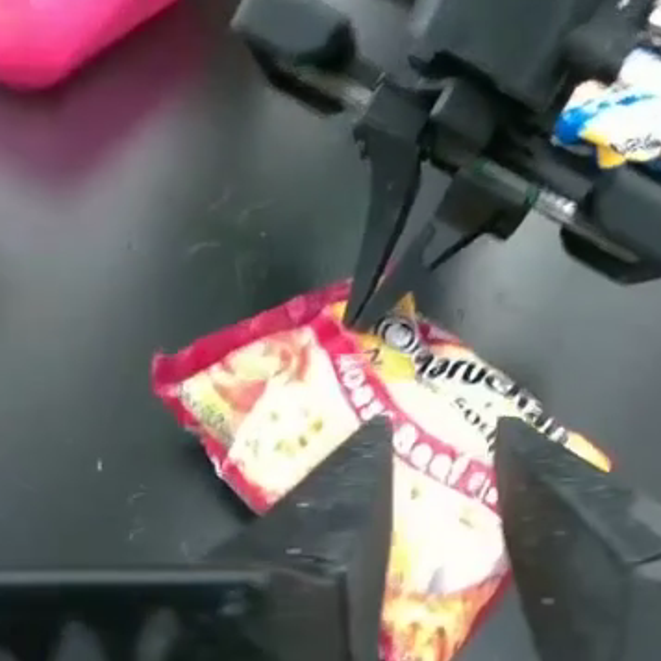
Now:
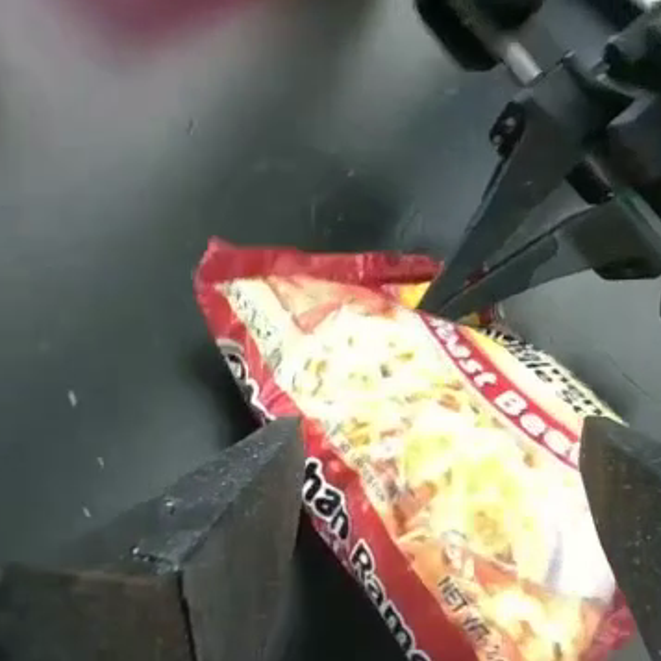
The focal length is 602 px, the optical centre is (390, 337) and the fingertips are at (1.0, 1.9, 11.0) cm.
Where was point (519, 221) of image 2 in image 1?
[403, 217]
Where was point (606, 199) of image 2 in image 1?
[456, 175]
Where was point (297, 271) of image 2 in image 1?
[233, 346]
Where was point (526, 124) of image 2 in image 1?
[369, 141]
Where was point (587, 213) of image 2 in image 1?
[446, 192]
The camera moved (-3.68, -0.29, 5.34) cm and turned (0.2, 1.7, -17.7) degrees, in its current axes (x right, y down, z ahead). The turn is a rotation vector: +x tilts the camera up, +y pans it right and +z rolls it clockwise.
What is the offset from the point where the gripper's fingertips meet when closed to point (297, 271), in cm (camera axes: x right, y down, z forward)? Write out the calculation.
In image 1: (233, 346)
Lens distortion: small
Without the rotation = (233, 346) rotated by (-0.2, -1.7, 17.7) degrees = (218, 297)
Shift in x = 218 - 297 = -79 px
Pixels from centre = 218 - 390 = -172 px
Depth = (focal length × move right - pixels from centre × move ahead) / shift = (602 × (-3.68) - (-172) × 5.34) / (-79) = (-2215.36 - (-918.48)) / (-79) = -1296.88 / (-79) = 16.4 cm
Right of the camera = (x - centre x) × depth / focal length = (297 - 390) × 16.4 / 602 = -2.5 cm
Down from the camera = (y - centre y) × depth / focal length = (271 - 337) × 16.4 / 602 = -1.8 cm
Offset = (right, down, depth) - fingertips = (-2.5, -1.8, 16.4) - (1.0, 1.9, 11.0) = (-3.5, -3.7, 5.4) cm
Is that point where the fingertips would close? no
